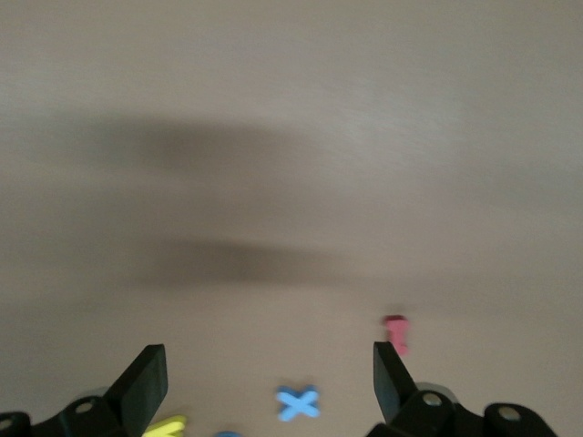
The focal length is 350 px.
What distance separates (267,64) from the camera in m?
0.234

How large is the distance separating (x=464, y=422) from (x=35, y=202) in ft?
0.934

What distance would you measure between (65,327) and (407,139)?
0.967ft

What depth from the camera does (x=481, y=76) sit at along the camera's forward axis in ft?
0.791

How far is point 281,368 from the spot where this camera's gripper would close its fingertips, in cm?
13.8

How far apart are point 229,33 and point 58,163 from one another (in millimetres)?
147

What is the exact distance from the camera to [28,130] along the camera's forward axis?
0.237 m

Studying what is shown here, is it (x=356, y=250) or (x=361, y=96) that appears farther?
(x=356, y=250)

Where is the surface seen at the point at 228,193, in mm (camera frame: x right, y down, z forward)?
(-47, -19, 253)

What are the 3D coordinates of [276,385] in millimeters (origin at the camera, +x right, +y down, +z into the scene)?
(-14, 138, 291)

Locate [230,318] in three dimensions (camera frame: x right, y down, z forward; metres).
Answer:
(-0.049, 0.077, 0.275)

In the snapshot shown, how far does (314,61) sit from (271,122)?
4.9 cm

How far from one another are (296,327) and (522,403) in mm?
214

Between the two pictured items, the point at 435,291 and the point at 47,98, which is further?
the point at 435,291

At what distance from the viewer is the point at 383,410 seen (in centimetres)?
13.1

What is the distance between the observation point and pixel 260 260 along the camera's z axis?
26.5 centimetres

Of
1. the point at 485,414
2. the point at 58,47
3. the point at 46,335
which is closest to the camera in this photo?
the point at 485,414

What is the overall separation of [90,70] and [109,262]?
0.439ft

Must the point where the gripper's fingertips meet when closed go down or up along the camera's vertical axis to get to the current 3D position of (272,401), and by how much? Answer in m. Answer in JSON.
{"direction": "down", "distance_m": 0.093}

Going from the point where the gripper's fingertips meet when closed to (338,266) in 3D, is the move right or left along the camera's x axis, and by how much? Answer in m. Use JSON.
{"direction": "right", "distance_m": 0.045}

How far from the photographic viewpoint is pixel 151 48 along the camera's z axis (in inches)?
9.00

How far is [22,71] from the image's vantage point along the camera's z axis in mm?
228

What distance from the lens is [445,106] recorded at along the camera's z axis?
0.245 metres

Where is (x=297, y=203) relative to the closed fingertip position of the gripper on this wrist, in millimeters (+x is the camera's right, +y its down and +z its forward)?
(14, -72, 92)

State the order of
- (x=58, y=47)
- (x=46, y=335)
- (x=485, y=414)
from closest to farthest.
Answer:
(x=485, y=414), (x=58, y=47), (x=46, y=335)

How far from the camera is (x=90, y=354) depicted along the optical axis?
0.910ft
